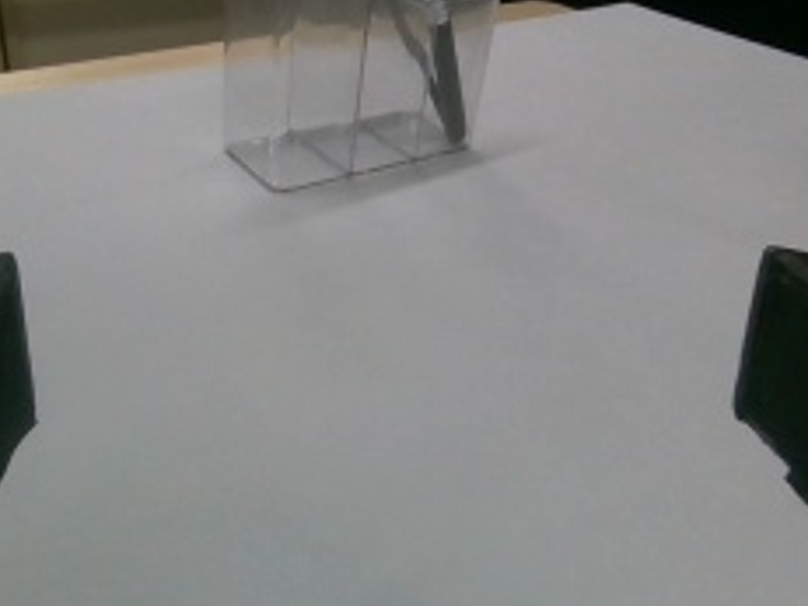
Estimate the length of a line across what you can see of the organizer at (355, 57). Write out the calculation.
True size ≈ 13.2 cm
Opposite edges: (225, 64), (484, 64)
Apparent size = 484 - 225 = 259 px
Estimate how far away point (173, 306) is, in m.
0.283
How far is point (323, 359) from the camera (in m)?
0.263
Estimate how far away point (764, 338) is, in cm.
8.4
